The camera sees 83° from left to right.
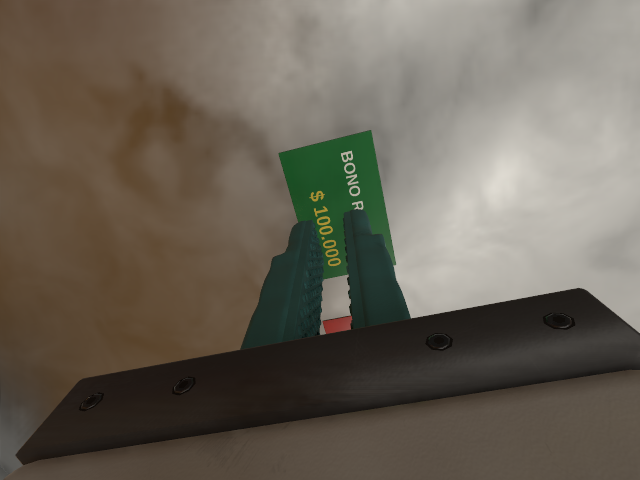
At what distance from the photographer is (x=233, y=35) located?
0.607 feet

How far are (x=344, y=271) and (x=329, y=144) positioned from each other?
81 millimetres

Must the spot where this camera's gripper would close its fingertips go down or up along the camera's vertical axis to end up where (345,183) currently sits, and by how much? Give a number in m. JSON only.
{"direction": "up", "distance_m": 0.032}

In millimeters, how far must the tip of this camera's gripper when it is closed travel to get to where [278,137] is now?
67

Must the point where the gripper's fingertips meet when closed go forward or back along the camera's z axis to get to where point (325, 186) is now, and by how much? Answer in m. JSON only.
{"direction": "forward", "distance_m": 0.027}

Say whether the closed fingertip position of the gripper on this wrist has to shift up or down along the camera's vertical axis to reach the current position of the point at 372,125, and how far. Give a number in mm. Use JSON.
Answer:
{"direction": "up", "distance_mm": 62}

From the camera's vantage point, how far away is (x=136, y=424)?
0.07 m

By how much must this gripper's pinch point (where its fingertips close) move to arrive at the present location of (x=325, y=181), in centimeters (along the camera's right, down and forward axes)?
(-0.4, -3.3, 2.6)

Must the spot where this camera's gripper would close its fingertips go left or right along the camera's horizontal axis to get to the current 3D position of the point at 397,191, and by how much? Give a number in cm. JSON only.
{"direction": "right", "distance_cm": 3.9}

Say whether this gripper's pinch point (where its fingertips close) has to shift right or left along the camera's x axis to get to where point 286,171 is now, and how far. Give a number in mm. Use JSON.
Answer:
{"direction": "left", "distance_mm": 26}

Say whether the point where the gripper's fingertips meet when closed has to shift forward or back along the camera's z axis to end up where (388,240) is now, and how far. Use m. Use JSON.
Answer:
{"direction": "forward", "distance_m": 0.040}

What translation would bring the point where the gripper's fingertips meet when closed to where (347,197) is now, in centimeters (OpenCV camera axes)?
(1.0, -2.4, 3.0)

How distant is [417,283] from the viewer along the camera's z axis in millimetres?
238

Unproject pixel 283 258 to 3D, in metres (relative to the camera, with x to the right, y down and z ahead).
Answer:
(-0.015, 0.007, 0.144)

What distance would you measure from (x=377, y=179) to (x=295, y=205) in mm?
51

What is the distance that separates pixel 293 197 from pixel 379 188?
0.05 m

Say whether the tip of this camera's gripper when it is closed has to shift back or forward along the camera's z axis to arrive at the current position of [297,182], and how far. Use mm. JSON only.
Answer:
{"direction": "forward", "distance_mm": 27}

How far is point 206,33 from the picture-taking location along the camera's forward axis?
18.5cm

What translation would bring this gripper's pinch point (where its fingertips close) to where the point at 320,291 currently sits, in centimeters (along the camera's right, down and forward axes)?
(-0.7, 2.4, -3.0)

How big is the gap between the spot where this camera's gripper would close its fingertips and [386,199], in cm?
5.0
